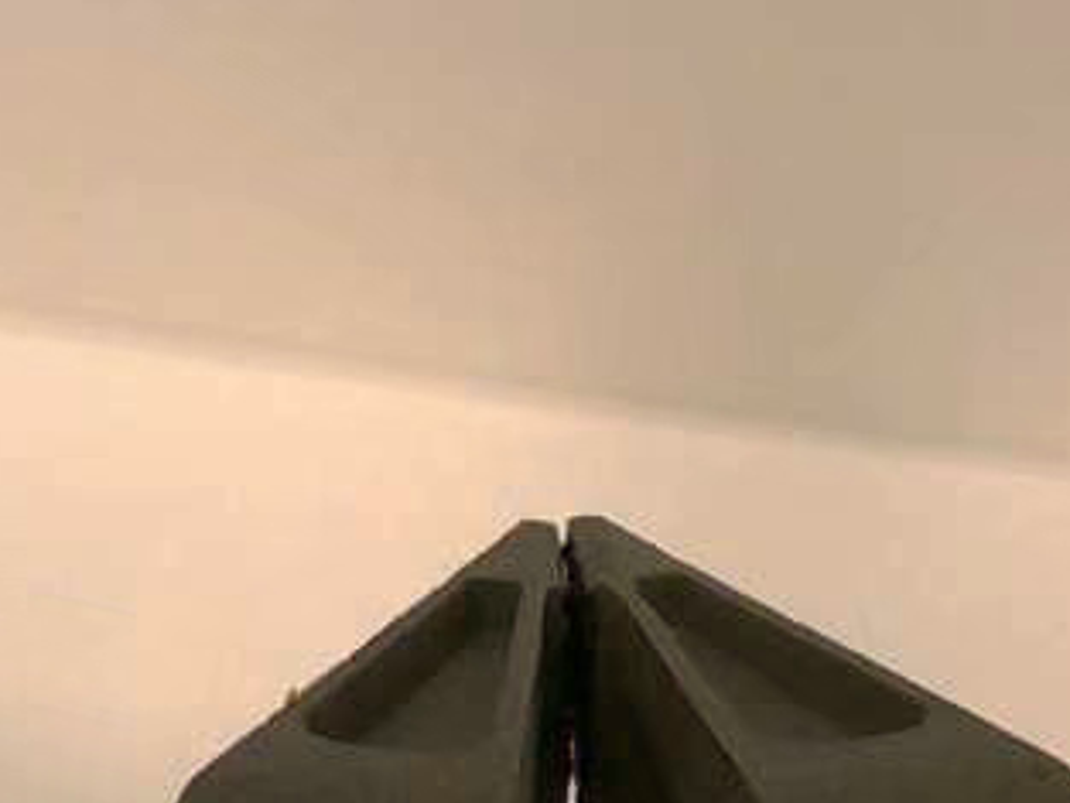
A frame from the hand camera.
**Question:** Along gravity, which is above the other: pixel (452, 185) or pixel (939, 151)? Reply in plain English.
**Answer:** Of pixel (452, 185) and pixel (939, 151), pixel (939, 151) is higher.

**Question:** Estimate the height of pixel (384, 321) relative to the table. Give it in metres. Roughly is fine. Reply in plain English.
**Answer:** Measured up from the table, pixel (384, 321) is at 0.03 meters.

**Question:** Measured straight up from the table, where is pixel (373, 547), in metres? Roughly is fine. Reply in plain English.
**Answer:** Relative to the table, the height of pixel (373, 547) is 0.00 meters.

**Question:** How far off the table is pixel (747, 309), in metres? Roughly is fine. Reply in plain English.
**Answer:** Pixel (747, 309) is 0.06 meters above the table.

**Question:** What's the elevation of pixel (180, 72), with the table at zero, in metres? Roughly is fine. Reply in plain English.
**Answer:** Relative to the table, the height of pixel (180, 72) is 0.15 meters.

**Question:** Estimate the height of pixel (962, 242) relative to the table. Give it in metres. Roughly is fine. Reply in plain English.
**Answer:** Relative to the table, the height of pixel (962, 242) is 0.11 meters.

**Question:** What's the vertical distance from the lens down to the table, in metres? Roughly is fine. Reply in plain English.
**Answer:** The lens's height over the table is 0.45 meters.

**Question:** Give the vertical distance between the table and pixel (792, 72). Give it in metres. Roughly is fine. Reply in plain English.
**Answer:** Measured up from the table, pixel (792, 72) is at 0.18 meters.

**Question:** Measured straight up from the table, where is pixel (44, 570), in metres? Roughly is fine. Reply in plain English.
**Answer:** Measured up from the table, pixel (44, 570) is at 0.00 meters.

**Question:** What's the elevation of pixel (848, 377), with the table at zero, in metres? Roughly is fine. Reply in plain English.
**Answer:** Pixel (848, 377) is 0.03 meters above the table.

